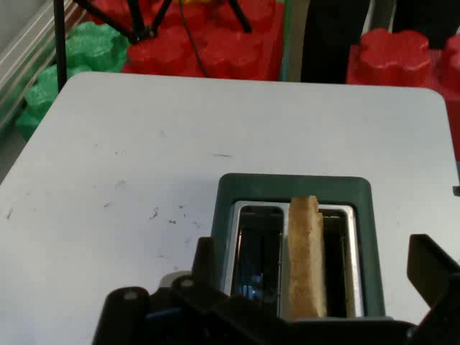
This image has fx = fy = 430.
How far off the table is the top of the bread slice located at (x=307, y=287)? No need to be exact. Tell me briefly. Its top is 8 inches up.
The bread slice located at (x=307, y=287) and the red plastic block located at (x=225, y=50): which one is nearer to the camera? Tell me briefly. Closer: the bread slice
